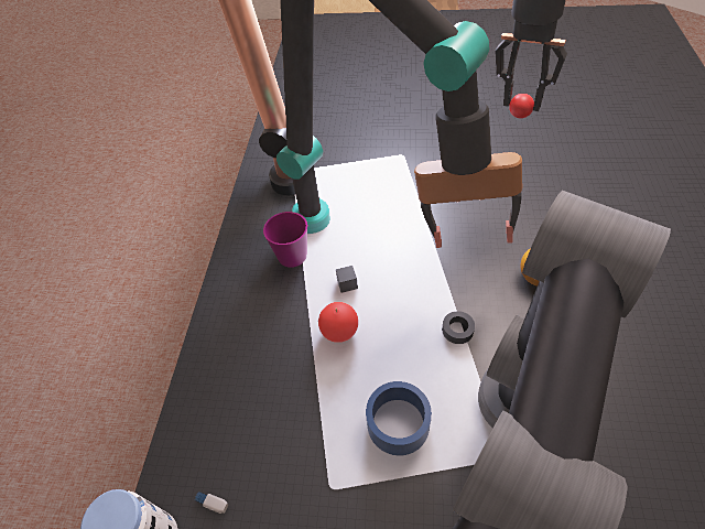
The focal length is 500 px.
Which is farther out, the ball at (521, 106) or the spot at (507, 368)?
the ball at (521, 106)
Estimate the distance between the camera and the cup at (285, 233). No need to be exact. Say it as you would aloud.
ninety-seven centimetres
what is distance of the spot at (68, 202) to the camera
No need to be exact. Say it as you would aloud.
two hundred thirty-one centimetres
